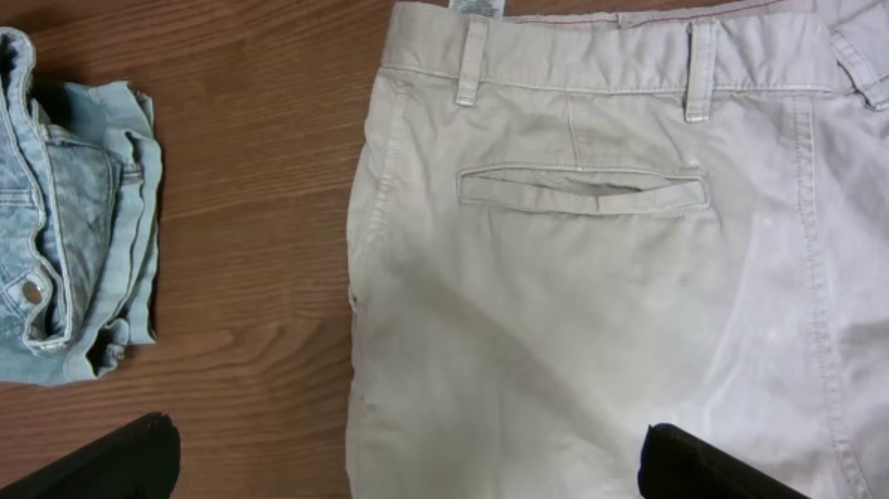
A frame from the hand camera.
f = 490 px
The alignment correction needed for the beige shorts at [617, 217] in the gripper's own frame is 13 centimetres right and 3 centimetres down.
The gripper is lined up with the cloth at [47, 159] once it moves 23 centimetres left and 0 centimetres up.
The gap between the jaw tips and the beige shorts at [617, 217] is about 26 centimetres.
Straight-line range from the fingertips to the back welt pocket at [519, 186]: 25 centimetres.
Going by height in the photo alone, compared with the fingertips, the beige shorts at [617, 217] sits higher.
